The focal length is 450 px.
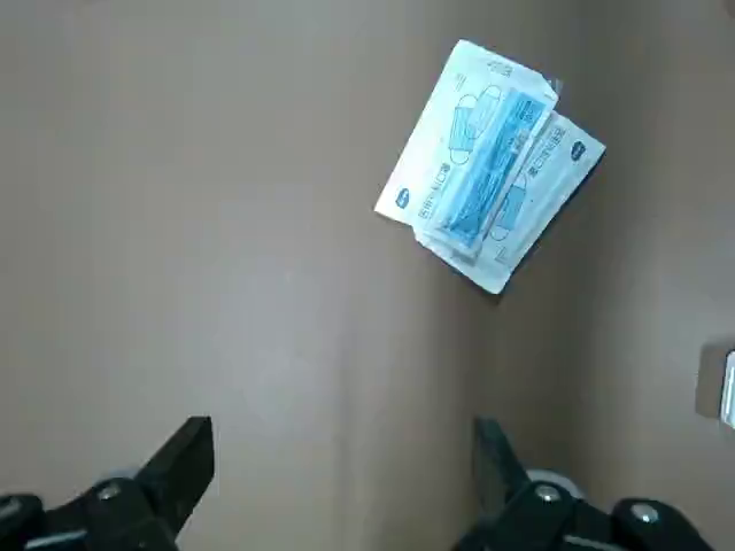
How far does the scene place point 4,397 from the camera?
63.0cm

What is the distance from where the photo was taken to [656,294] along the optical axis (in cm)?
61.4

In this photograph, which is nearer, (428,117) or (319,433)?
(428,117)

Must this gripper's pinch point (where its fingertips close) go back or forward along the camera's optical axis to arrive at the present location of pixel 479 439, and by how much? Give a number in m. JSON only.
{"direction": "back", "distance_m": 0.020}

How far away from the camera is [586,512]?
3.83 inches

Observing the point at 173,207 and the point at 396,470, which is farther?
the point at 396,470

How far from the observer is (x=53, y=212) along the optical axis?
1.969 feet

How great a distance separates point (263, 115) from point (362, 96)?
0.434ft

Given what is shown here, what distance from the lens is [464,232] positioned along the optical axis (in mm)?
585

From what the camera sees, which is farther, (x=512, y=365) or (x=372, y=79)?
(x=512, y=365)

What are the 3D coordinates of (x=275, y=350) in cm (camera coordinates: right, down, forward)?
(-13.2, 9.6, 62.3)

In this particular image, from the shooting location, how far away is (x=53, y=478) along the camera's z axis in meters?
0.644

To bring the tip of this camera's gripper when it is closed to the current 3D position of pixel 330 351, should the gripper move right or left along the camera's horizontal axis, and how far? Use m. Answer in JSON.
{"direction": "left", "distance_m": 0.047}

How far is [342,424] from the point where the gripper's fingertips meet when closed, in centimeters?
50.5

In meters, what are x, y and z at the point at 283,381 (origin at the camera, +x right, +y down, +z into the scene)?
(-0.122, 0.141, 0.628)

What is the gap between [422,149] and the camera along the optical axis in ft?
1.912

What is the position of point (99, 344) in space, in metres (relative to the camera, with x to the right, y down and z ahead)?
(-0.380, 0.089, 0.621)

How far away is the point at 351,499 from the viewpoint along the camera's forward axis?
2.131 feet

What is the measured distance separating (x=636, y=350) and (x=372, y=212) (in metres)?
0.419

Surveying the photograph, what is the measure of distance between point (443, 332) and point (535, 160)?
0.850 ft

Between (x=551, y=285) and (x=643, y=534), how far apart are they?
567 millimetres

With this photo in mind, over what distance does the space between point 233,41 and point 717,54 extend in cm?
62.9

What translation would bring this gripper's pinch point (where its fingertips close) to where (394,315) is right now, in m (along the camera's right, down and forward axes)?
(0.043, -0.005, 0.462)

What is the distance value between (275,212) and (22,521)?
1.753ft

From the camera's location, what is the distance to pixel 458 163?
576mm
